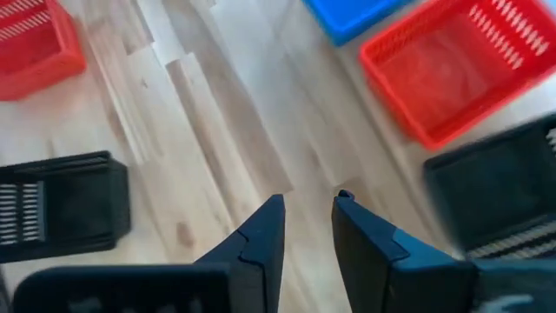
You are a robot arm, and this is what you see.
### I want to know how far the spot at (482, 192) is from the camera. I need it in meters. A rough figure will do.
0.31m

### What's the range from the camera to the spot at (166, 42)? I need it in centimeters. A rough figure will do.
39cm

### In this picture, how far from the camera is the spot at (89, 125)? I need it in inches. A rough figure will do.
15in

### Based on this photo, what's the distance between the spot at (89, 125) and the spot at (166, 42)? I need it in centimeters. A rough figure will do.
16cm

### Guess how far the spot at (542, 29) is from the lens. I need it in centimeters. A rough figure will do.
27cm

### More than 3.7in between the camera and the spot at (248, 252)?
No

